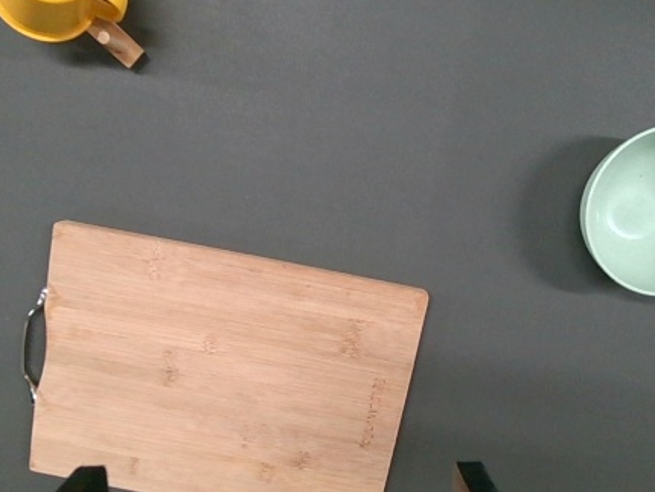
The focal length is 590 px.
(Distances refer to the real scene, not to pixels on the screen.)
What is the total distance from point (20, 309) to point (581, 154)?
512 mm

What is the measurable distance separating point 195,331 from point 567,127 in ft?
1.196

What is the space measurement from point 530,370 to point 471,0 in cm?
32.3

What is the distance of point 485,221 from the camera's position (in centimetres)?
51.5

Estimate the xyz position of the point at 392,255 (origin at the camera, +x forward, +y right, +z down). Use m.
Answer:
(0.519, 0.057, 0.009)

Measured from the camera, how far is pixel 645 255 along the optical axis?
0.504m

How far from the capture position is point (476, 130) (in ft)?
1.660

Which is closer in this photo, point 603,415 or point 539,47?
point 539,47

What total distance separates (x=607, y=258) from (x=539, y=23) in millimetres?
202

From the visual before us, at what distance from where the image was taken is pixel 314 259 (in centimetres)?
52.0

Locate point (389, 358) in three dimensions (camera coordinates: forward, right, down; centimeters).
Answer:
(51.9, 5.4, 10.0)

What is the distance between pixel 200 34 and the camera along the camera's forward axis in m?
0.498

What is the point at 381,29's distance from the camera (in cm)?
49.7

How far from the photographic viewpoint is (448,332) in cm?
52.7

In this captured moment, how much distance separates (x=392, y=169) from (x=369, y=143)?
29 millimetres

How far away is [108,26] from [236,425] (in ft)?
1.153

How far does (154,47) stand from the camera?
0.499m

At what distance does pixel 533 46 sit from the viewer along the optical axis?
19.59 inches

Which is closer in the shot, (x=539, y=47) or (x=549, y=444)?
(x=539, y=47)

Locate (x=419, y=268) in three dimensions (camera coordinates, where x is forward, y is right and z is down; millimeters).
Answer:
(520, 81, 21)
